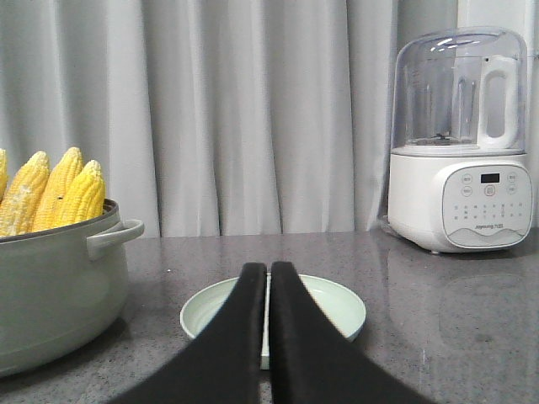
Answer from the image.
Operator: Say whether the pot is left of the gripper.
Robot: Yes.
Operator: remaining gripper advance to the pot?
Robot: 0.232 meters.
